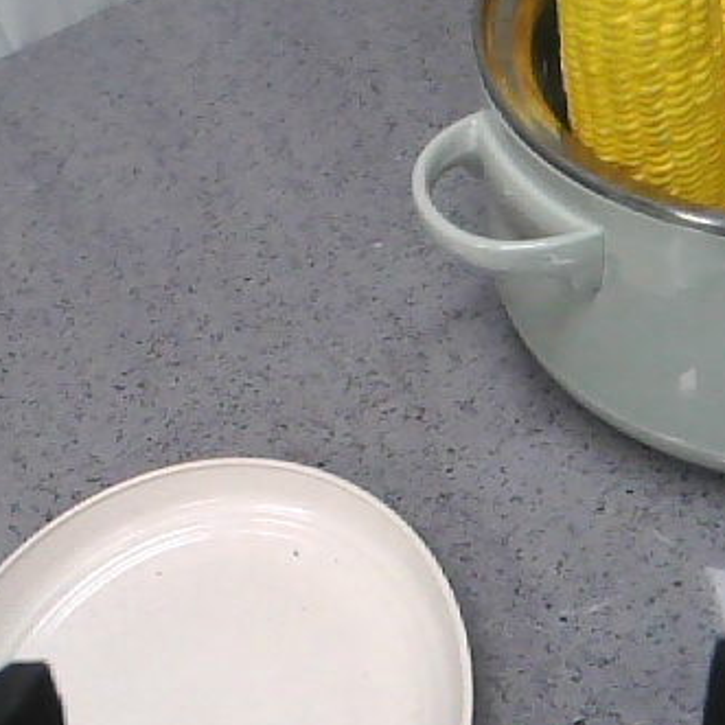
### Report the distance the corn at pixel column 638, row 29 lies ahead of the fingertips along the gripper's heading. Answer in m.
Roughly 0.217 meters.

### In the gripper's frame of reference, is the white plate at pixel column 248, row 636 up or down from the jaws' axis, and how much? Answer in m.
Down 0.136 meters.

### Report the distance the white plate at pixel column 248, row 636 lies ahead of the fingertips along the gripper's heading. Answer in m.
Roughly 0.242 meters.

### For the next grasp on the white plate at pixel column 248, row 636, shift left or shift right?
Left.

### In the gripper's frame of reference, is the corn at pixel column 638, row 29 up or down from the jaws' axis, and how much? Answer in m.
Up 0.069 meters.

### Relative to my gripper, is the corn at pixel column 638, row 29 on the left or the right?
Right.

